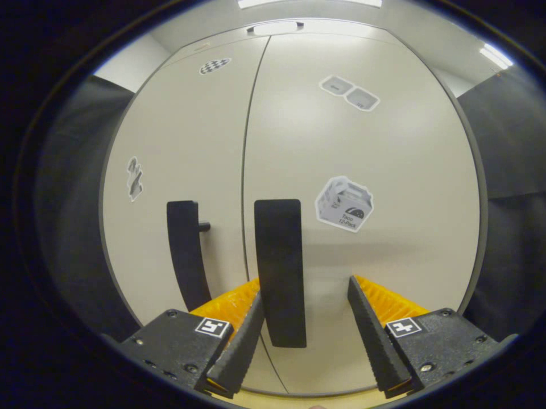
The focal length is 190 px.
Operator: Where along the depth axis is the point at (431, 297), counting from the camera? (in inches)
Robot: 4.4
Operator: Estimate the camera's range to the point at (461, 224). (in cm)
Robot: 11.2
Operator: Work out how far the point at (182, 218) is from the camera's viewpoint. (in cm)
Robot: 11.5
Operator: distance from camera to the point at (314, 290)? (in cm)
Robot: 14.0
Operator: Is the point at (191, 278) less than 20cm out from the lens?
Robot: yes
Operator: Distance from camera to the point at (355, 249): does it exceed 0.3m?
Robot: no
